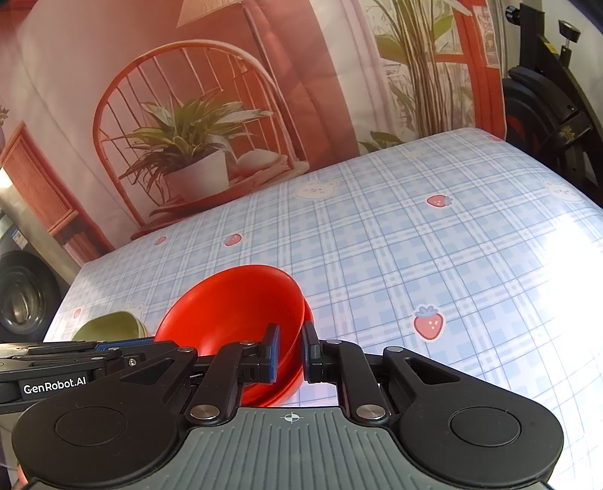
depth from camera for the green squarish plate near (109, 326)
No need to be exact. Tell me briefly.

Roughly 29 cm.

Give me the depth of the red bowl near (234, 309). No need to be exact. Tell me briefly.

About 20 cm.

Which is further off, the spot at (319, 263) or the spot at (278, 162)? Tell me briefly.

It would be the spot at (278, 162).

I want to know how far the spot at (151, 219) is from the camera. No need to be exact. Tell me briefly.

Estimated at 62 cm.

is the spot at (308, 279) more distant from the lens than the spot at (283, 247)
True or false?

False

